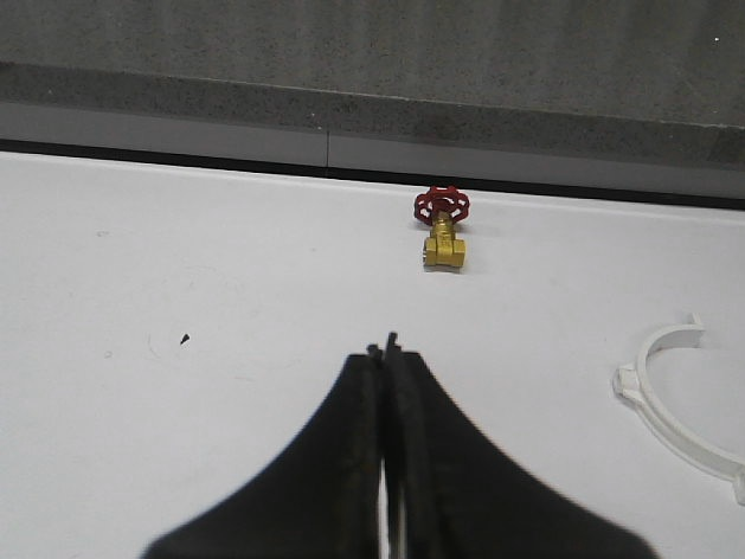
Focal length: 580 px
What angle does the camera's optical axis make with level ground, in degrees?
about 43°

